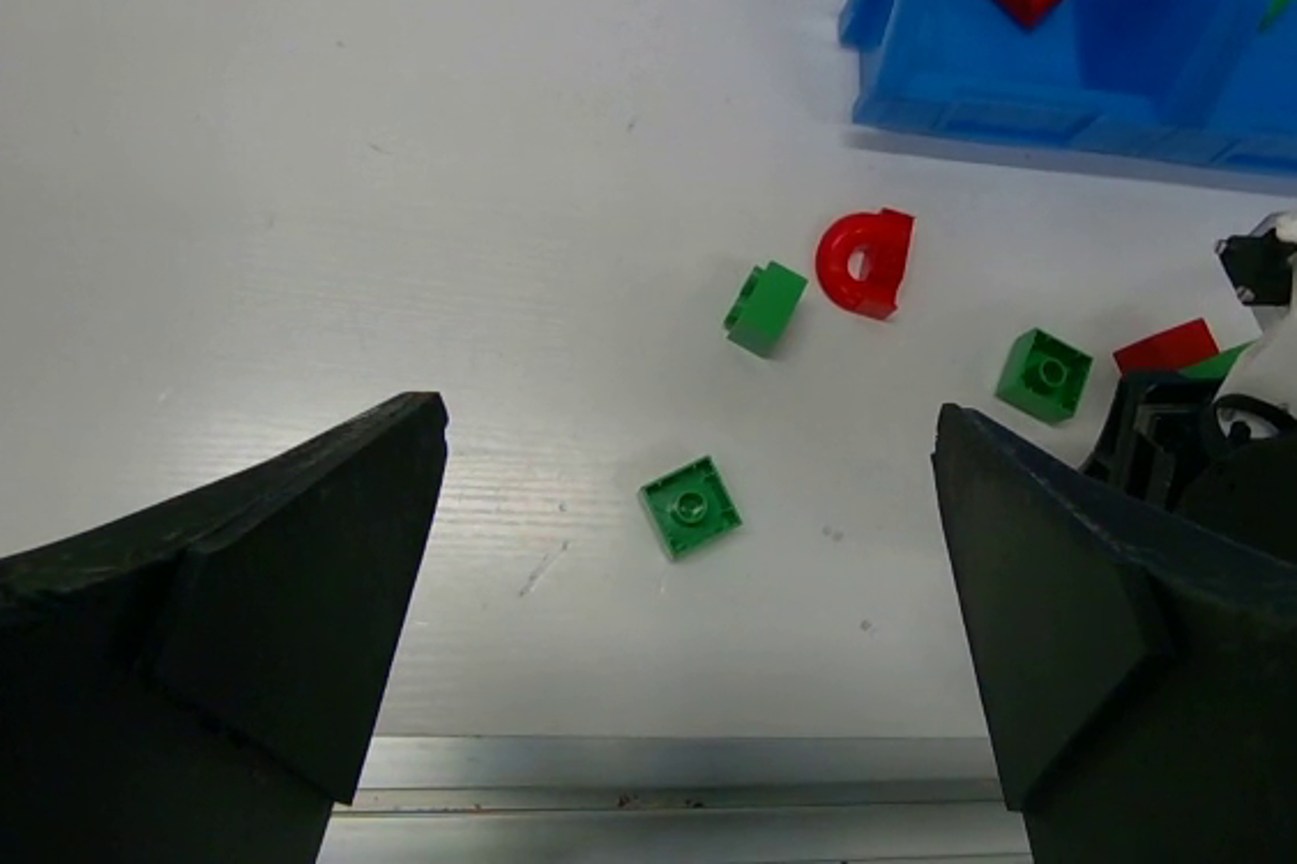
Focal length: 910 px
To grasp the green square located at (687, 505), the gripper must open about 3.3 cm.
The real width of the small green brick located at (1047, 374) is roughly 3.8 cm.
